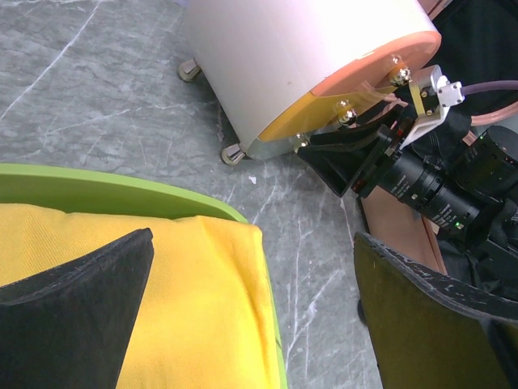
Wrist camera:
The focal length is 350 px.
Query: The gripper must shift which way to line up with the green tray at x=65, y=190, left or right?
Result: Left
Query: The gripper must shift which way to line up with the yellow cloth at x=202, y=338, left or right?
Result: Left
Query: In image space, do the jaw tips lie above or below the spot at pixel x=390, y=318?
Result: Above
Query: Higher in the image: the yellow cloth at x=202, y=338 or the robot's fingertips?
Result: The robot's fingertips
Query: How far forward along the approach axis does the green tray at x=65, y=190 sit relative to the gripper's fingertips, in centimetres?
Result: 7.7 centimetres
